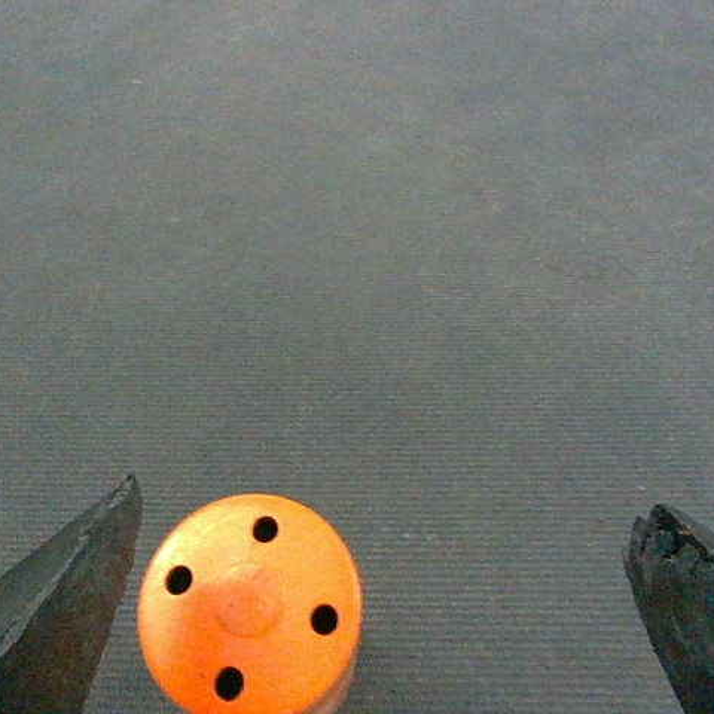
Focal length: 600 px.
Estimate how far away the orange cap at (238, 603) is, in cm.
11.4
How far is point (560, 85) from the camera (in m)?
0.389
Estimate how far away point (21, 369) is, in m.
0.255
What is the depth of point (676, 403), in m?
0.234
